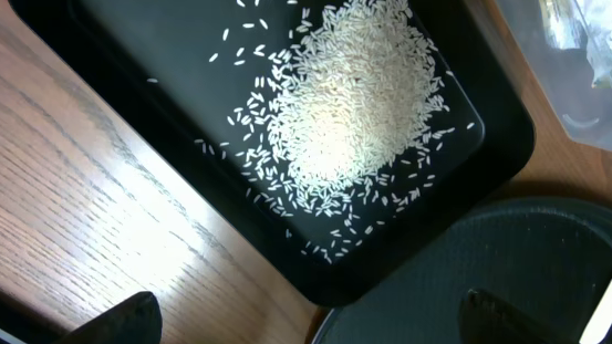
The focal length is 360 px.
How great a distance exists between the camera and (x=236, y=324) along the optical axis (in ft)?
0.953

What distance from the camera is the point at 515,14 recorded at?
246mm

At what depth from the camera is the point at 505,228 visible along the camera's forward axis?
29.3 cm

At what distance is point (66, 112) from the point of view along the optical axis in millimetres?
231

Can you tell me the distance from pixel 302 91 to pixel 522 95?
0.167 m

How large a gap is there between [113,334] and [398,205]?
0.760 ft

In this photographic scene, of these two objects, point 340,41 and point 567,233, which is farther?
point 567,233

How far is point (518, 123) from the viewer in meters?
0.248

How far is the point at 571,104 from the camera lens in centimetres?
25.4

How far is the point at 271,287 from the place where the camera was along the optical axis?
285 millimetres

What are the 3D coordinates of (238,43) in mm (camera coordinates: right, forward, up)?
(-43, 232, 82)

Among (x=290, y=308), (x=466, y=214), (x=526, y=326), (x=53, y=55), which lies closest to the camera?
(x=526, y=326)

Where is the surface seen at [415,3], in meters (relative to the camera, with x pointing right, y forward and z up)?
(0.072, 0.238, 0.111)

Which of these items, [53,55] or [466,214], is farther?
[466,214]

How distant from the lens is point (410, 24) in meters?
0.242

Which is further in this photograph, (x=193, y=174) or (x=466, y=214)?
(x=466, y=214)

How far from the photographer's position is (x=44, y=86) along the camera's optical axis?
225 millimetres

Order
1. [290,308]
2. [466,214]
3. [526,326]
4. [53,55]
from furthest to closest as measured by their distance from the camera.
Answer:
[290,308] → [466,214] → [53,55] → [526,326]

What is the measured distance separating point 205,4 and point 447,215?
0.219 meters

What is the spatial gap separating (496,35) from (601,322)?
0.291m

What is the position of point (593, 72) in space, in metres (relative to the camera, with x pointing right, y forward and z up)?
(0.184, 0.226, 0.064)

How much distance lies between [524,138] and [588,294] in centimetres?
19.1

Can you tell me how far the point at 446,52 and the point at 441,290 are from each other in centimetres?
19.2
